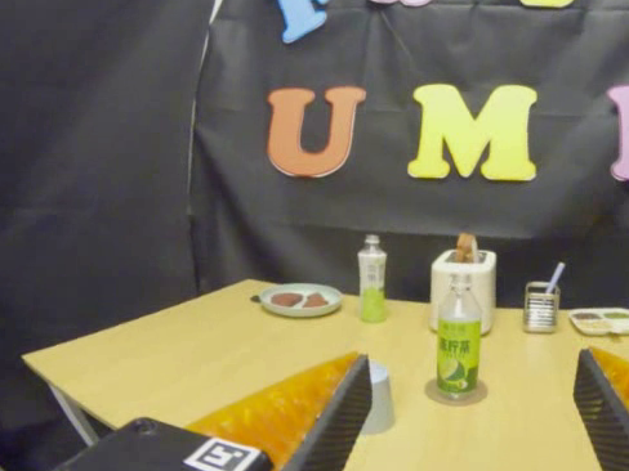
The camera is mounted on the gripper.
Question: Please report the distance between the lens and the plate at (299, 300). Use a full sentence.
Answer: In camera coordinates, the plate at (299, 300) has a depth of 102.5 centimetres.

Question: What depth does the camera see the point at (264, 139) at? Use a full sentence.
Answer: From where the picture was taken, the point at (264, 139) is about 127.8 centimetres away.

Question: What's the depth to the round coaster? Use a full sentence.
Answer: The round coaster is at a depth of 54.6 centimetres.

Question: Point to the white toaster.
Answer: (485, 277)

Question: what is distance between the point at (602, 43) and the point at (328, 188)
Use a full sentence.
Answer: The distance of the point at (602, 43) from the point at (328, 188) is about 93.4 centimetres.

